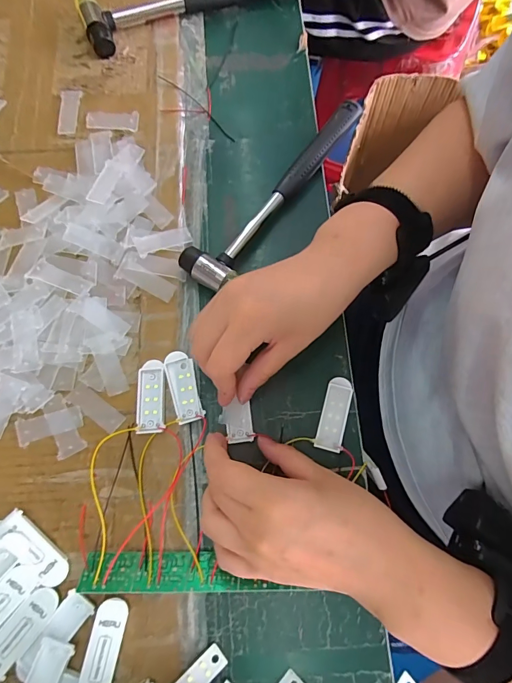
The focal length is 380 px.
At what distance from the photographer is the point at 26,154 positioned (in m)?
0.374

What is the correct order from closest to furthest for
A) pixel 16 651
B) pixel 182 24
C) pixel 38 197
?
1. pixel 16 651
2. pixel 38 197
3. pixel 182 24

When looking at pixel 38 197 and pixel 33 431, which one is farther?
pixel 38 197

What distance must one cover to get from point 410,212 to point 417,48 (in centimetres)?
68.2

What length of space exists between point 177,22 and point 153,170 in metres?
0.185

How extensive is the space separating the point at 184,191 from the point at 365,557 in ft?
1.085

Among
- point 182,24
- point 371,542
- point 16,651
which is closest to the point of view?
point 371,542

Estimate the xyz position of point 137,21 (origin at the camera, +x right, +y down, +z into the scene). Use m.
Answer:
(-0.120, -0.328, 0.413)

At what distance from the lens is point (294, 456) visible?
26.3cm

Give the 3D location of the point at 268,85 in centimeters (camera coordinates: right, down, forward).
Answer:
(1.4, -26.4, 40.4)

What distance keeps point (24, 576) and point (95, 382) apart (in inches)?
5.42

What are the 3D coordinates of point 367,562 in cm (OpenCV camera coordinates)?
(6.4, 12.6, 20.7)

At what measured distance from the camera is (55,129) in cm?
38.2

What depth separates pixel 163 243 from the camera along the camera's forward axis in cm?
33.7

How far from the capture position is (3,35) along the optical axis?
0.423 metres

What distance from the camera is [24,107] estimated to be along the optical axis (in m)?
0.391

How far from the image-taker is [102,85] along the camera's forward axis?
40.0 cm

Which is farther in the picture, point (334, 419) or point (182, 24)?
point (182, 24)

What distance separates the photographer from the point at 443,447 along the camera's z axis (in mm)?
307

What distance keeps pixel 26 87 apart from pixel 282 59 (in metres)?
0.260

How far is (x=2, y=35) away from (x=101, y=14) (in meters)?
0.109

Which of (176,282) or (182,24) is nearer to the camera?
(176,282)

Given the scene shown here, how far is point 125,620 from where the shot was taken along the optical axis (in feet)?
0.832
